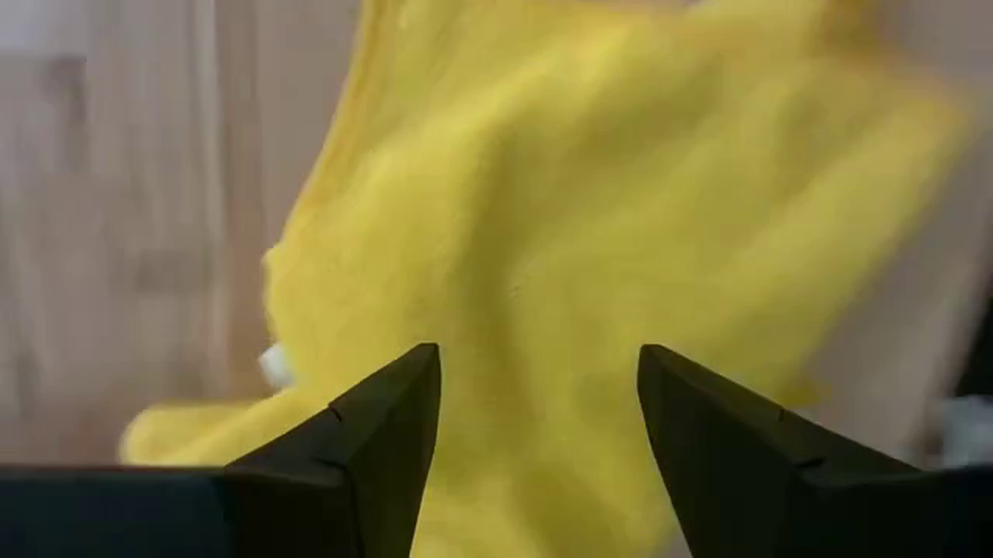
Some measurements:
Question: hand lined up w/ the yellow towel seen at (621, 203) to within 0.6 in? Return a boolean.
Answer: false

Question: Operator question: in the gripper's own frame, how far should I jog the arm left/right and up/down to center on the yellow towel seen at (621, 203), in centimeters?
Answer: right by 2.6; up by 2.7

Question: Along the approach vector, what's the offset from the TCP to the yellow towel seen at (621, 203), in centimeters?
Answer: 5.2

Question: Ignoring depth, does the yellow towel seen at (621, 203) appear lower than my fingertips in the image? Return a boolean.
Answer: false

